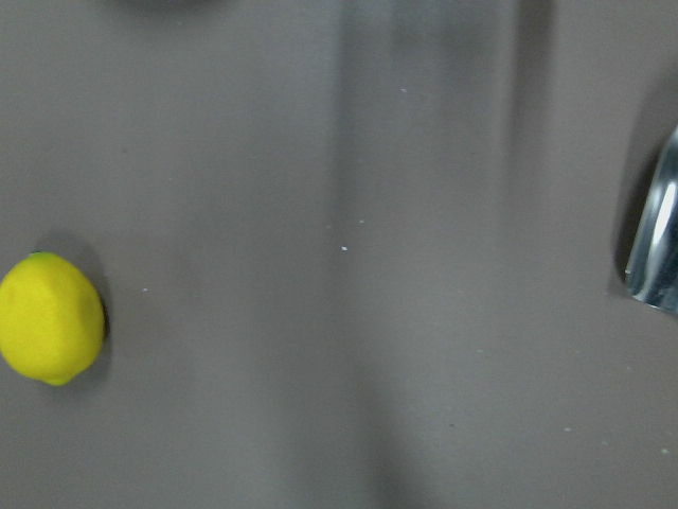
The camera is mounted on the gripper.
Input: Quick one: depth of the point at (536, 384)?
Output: 343 millimetres from the camera.
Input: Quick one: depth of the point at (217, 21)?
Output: 349 millimetres from the camera.
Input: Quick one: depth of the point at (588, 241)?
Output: 334 millimetres from the camera.
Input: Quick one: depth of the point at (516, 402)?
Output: 345 millimetres from the camera.
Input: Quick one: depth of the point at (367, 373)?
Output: 354 millimetres from the camera.
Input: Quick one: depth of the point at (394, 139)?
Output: 343 millimetres from the camera.
